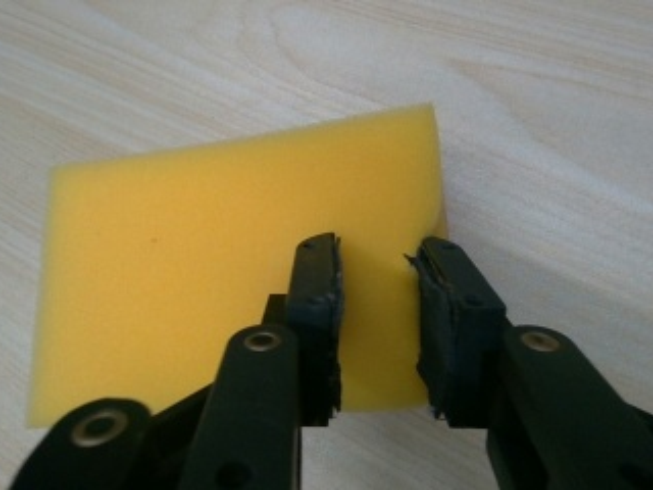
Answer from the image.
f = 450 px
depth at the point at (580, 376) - 2.4 inches.
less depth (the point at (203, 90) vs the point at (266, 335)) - The point at (266, 335).
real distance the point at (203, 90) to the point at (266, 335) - 4.8 inches.
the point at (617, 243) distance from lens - 4.7 inches.
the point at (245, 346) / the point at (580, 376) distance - 1.9 inches.
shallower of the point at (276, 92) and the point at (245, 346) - The point at (245, 346).
